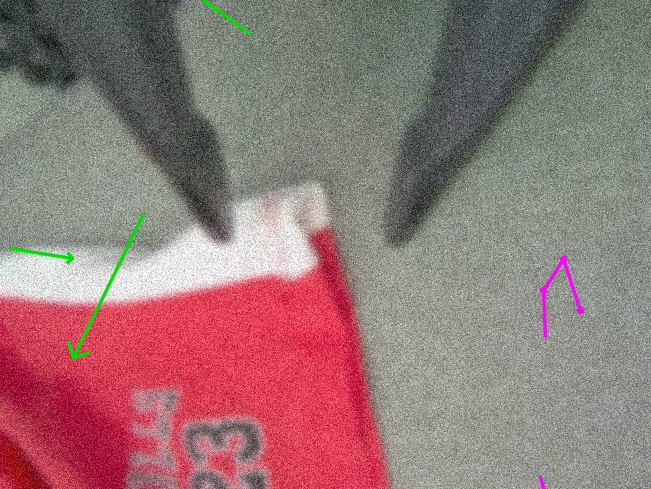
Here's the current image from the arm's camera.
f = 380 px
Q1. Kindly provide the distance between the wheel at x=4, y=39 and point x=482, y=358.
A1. Around 0.483 m, point to point.

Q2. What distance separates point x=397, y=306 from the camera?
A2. I'd say 0.106 m.

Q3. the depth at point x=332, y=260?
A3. Approximately 0.109 m.

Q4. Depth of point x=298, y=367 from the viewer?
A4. I'd estimate 0.120 m.

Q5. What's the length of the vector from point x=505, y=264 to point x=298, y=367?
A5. Best guess: 0.069 m.

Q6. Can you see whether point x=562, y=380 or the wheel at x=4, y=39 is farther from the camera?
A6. That's the wheel at x=4, y=39.

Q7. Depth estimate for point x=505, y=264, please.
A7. Depth: 0.093 m.

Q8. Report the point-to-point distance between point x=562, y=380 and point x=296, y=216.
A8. Roughly 0.082 m.

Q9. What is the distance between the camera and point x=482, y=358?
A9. I'd estimate 0.101 m.

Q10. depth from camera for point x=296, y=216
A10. Roughly 0.107 m.

